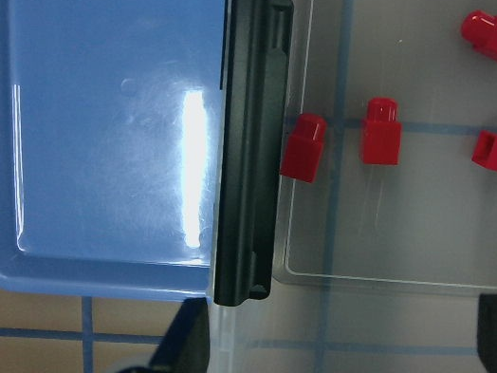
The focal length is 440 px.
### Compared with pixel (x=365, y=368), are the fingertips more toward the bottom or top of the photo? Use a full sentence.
The fingertips are closer to the top edge than pixel (x=365, y=368).

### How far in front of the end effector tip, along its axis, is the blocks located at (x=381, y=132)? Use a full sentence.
The forward distance from the fingertips along the approach axis to the blocks located at (x=381, y=132) is 22.3 centimetres.

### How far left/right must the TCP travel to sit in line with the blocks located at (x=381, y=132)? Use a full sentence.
To line the gripper up with the blocks located at (x=381, y=132), it needs to move 5.1 centimetres to the right.

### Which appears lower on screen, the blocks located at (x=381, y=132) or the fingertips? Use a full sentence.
The fingertips are lower in the picture.

